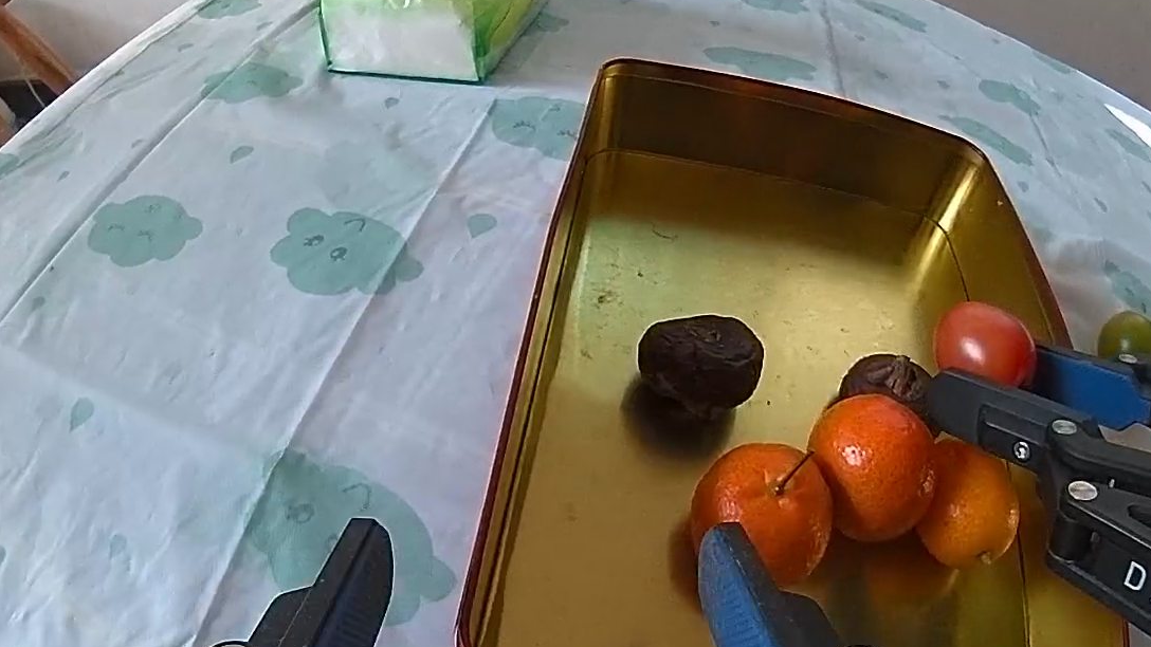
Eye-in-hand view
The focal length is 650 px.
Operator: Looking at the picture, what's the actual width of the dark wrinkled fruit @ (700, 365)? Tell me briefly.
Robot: That'd be about 3.7 centimeters.
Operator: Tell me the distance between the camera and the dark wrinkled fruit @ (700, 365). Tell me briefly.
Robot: Its depth is about 18.2 centimeters.
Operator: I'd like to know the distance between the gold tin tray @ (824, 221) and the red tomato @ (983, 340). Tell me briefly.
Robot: My estimate is 12.1 centimeters.
